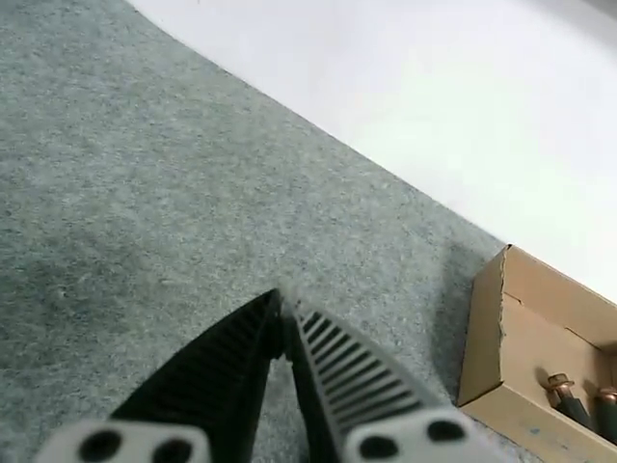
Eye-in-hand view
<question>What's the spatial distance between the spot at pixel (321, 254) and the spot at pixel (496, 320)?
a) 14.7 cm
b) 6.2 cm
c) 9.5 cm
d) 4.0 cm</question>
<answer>a)</answer>
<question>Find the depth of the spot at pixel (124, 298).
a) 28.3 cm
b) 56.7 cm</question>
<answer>a)</answer>
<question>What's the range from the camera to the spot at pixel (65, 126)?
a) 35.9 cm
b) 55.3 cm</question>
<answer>a)</answer>
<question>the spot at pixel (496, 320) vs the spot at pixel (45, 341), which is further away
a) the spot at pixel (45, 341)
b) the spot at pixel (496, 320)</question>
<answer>b)</answer>
